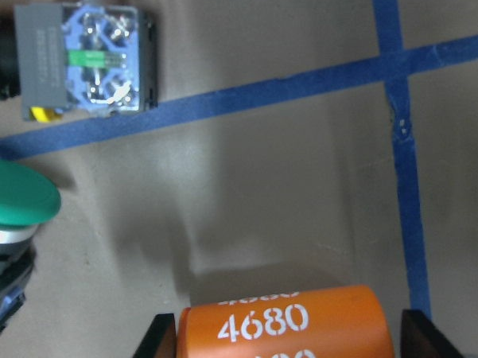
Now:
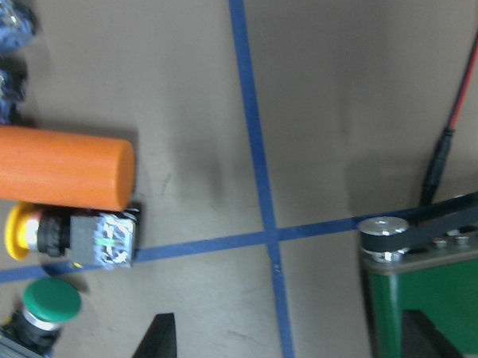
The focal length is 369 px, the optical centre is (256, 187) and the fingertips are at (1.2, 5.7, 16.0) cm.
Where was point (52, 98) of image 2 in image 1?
out of view
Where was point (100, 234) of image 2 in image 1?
[77, 42]
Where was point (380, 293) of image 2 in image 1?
out of view
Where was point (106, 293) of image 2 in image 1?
[107, 190]
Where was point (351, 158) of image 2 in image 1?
out of view
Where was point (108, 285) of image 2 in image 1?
[108, 174]
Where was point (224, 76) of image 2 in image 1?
out of view
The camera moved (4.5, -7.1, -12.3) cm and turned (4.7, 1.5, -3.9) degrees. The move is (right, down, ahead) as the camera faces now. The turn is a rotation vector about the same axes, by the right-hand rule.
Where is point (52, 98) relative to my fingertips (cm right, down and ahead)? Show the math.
In image 1: out of view, so can't triangulate
Estimated depth: about 25.1 cm
Right of the camera = (x - centre x) * depth / focal length = (52 - 256) * 25.1 / 369 = -13.9 cm
Down from the camera = (y - centre y) * depth / focal length = (98 - 187) * 25.1 / 369 = -6.1 cm
Offset = (right, down, depth) - fingertips = (-13.9, -6.1, 25.1) - (1.2, 5.7, 16.0) = (-15.1, -11.8, 9.1) cm
Between the fingers? no
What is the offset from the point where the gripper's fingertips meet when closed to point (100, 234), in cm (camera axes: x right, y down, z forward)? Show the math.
In image 1: (77, 42)
Lens distortion: small
With the camera's turn undone = (77, 42) rotated by (-4.7, -1.5, 3.9) degrees = (80, 63)
Parallax in y = 63 - 234 = -171 px
Pixels from centre = 63 - 187 = -124 px
Depth = (focal length * move down - pixels from centre * move ahead) / parallax = (369 * (-7.1) - (-124) * (-12.3)) / (-171) = (-2619.9 - 1525.2) / (-171) = -4145.1 / (-171) = 24.2 cm
Right of the camera = (x - centre x) * depth / focal length = (100 - 256) * 24.2 / 369 = -10.2 cm
Down from the camera = (y - centre y) * depth / focal length = (234 - 187) * 24.2 / 369 = 3.1 cm
Offset = (right, down, depth) - fingertips = (-10.2, 3.1, 24.2) - (1.2, 5.7, 16.0) = (-11.4, -2.6, 8.2) cm
Between the fingers? no
